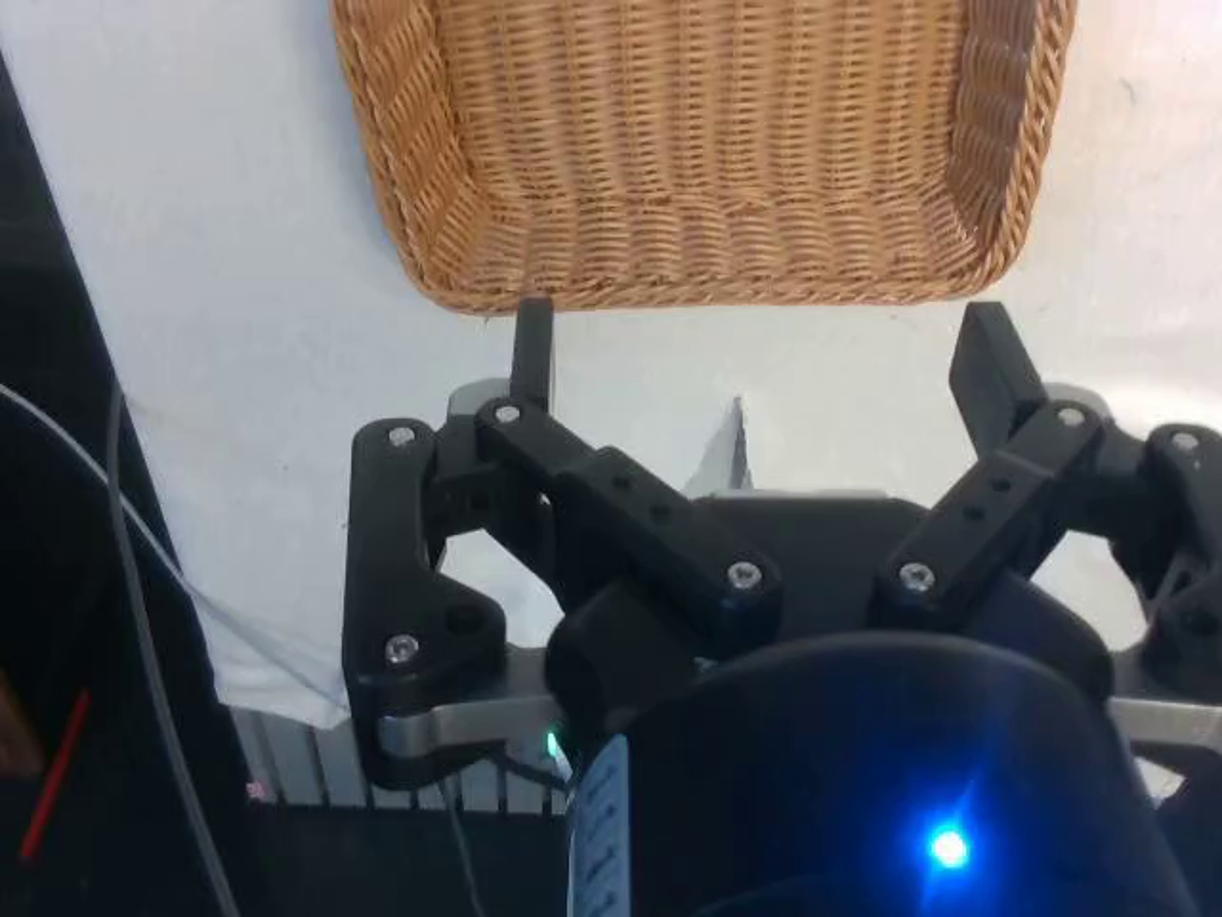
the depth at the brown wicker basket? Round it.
0.57 meters
